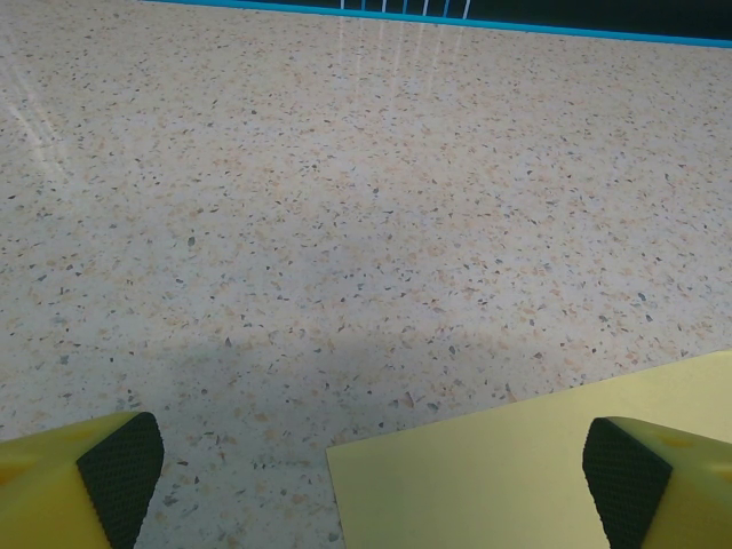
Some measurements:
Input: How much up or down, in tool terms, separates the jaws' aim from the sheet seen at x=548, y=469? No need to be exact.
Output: I'd say 6 centimetres down.
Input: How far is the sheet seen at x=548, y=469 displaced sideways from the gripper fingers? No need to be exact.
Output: About 6 centimetres to the right, I think.
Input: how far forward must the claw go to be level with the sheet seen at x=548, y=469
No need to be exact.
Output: 4 centimetres from the fingertips.
